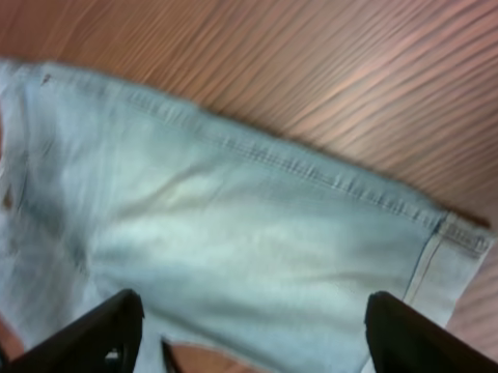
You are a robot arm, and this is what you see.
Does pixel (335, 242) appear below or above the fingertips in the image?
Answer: In the image, pixel (335, 242) is above the fingertips.
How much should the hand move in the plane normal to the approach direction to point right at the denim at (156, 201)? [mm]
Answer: Move 103 mm to the left and 90 mm down.
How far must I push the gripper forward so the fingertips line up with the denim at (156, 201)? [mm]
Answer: 239 mm forward.
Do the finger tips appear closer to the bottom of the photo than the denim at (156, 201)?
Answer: Yes.
